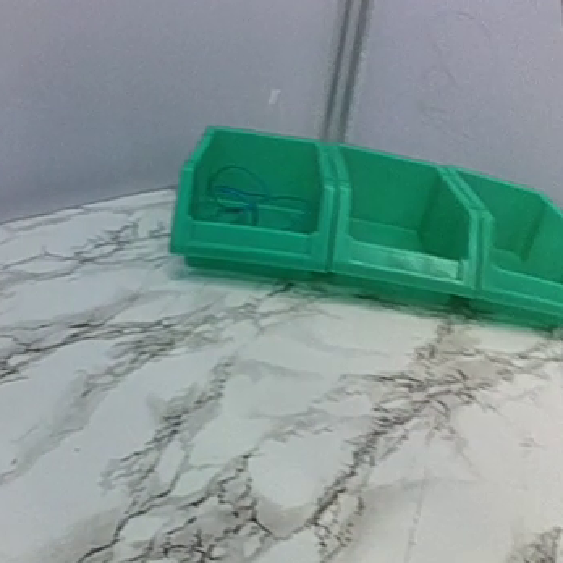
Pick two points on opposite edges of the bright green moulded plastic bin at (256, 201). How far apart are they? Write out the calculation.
Actual span ≈ 11.9 cm
Edge pixels: (179, 192), (334, 213)
Span in pixels = √((334 - 179)² + (213 - 192)²) = 156 px
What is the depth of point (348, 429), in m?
0.309
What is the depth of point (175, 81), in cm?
54.0
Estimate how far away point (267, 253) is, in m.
0.401
